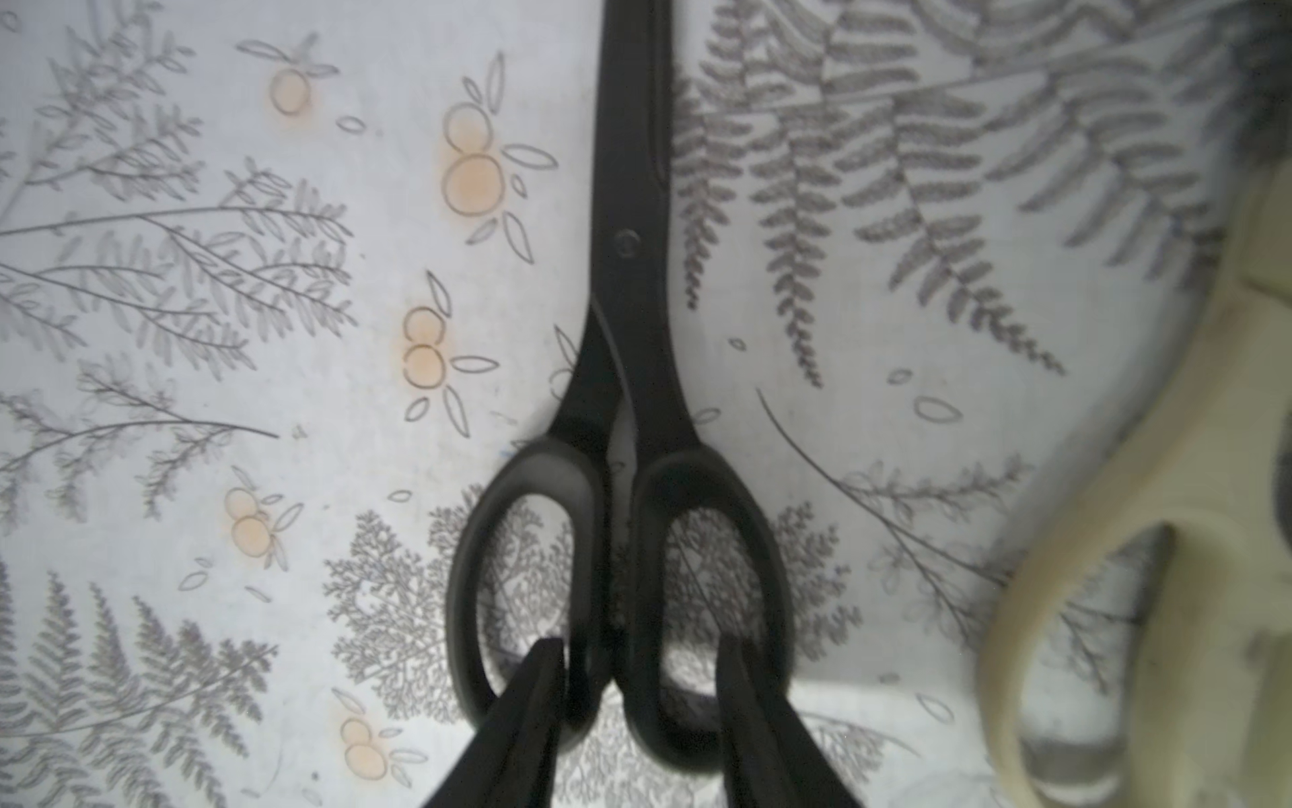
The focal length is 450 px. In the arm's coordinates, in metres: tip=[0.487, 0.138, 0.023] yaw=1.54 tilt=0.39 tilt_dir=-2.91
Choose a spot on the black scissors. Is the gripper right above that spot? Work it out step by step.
Black scissors: at (684, 481)
Spot straight below the gripper: (642, 662)
Offset right in the image ≈ 0.008 m
Offset up in the image ≈ 0.037 m
Image right, in the arm's axes = (cos(yaw), sin(yaw)) = (cos(1.54), sin(1.54)) = (0.031, 1.000)
Image up, in the arm's axes = (-sin(yaw), cos(yaw)) = (-1.000, 0.031)
Move = offset right * image right + offset up * image up = 0.008 * (0.031, 1.000) + 0.037 * (-1.000, 0.031) = (-0.037, 0.009) m
Target = tip + move = (0.487, 0.138) + (-0.037, 0.009) = (0.450, 0.147) m
Distance to move = sqrt((-0.037)^2 + 0.009^2) = 0.038 m
Lined up (within 0.02 m)? 0.038 >= 0.02, so no
